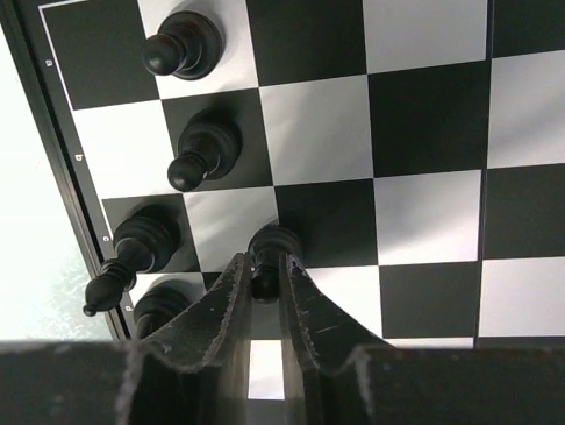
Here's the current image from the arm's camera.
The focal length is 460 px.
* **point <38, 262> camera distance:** 222 millimeters
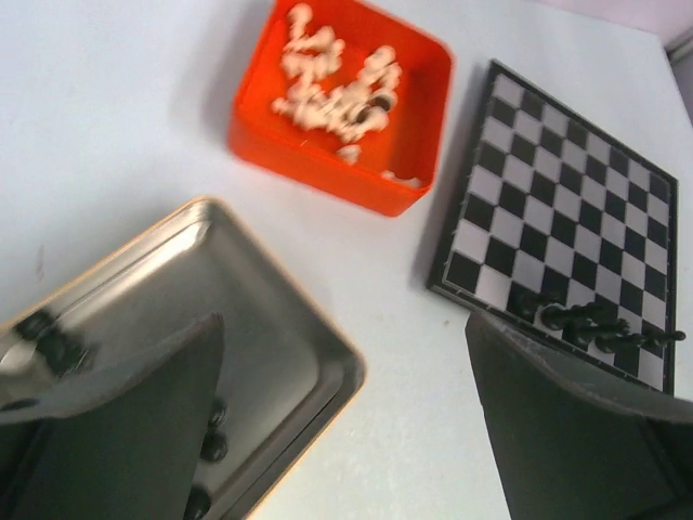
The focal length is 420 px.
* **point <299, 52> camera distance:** 426 millimeters
